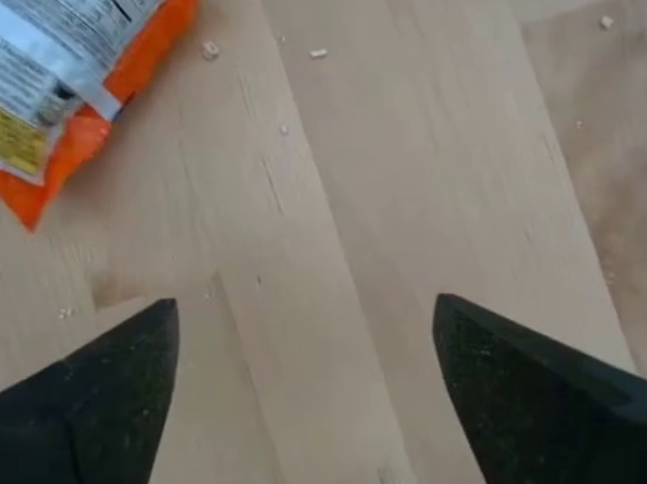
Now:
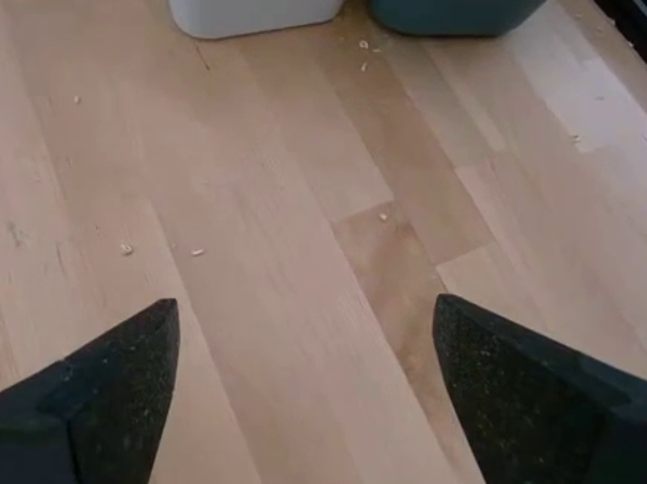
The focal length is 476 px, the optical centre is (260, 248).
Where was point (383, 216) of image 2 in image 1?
[606, 20]
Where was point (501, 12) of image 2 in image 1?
out of view
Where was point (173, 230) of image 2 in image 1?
[286, 16]
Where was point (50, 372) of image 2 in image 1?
on the gripper
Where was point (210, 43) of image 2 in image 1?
out of view
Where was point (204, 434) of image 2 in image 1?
[315, 307]
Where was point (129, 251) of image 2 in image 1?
[220, 42]
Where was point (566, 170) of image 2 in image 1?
out of view
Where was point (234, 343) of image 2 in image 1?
[363, 190]
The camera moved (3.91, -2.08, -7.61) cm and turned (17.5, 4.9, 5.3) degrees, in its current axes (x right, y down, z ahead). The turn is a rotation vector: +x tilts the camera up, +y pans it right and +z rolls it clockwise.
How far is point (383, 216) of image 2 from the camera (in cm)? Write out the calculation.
In image 1: (606, 20)
Lens distortion: small
With the camera's turn undone = (606, 20) rotated by (-17.5, -4.9, -5.3) degrees = (506, 163)
Disparity in x = 506 - 383 = 123 px
Pixels from centre = 506 - 260 = 246 px
Depth = (focal length * move right - pixels from centre * move ahead) / disparity = (476 * 3.91 - 246 * (-7.61)) / 123 = (1861.16 - (-1872.06)) / 123 = 3733.22 / 123 = 30.4 cm
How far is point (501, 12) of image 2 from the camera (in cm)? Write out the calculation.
In image 1: out of view, so can't triangulate
Estimated depth ~ 32.6 cm
